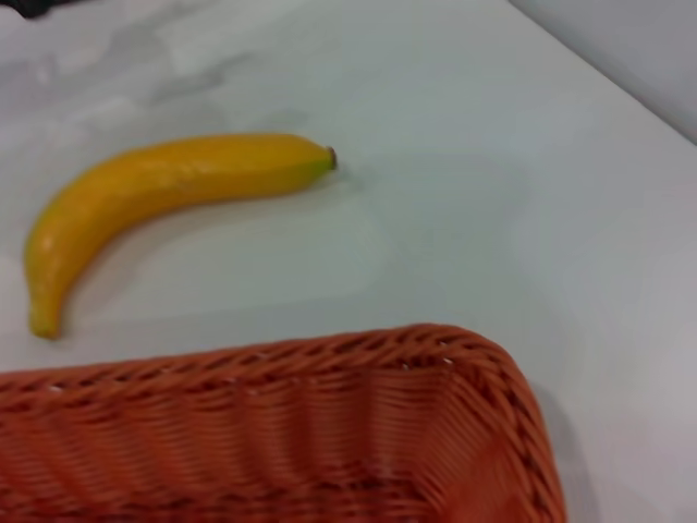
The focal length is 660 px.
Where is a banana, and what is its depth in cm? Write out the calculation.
Position in the image: (164, 180)
Edges: (27, 280), (274, 133)
Size in the image = √((274 − 27)² + (280 − 133)²) = 287 px
True size ≈ 15.3 cm
Distance from the camera = focal length × true size / size in the image = 660 × 15.3 / 287 = 35.2 cm
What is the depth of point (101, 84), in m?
0.46
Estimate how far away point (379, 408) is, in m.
0.27
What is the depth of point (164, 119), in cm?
43.8
